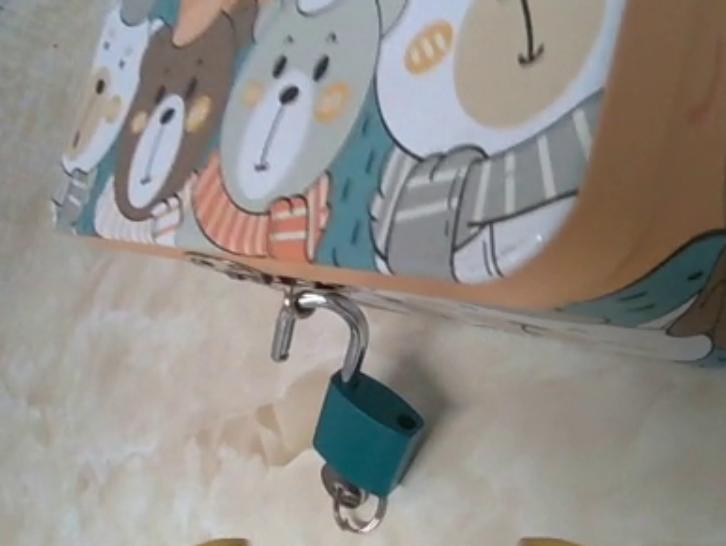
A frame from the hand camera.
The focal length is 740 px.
Which has more distance from the camera: pixel (449, 526) or pixel (576, 51)? -> Pixel (449, 526) is further.
What's the depth to pixel (363, 70), in cm? -> 11.4 cm from the camera.
Depth reading at pixel (387, 524), in cm? -> Approximately 18.3 cm.
